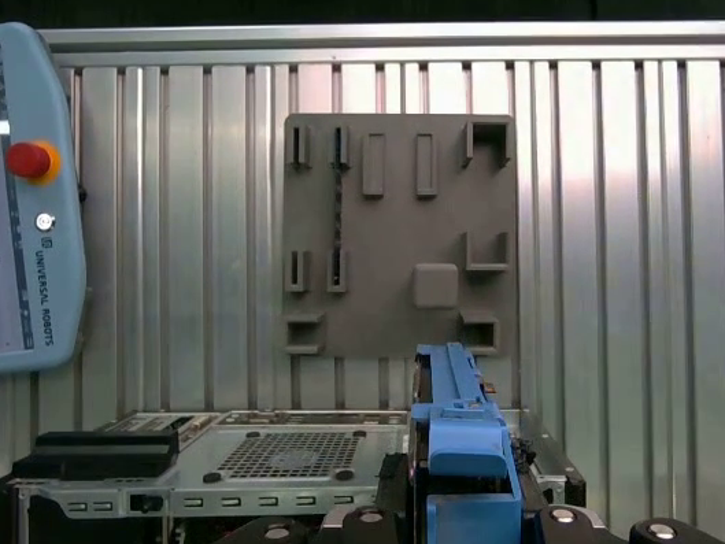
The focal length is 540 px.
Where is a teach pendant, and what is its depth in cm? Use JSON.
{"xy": [26, 191], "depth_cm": 45.0}
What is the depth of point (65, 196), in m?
0.449
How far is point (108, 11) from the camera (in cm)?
130.8
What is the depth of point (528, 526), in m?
0.120
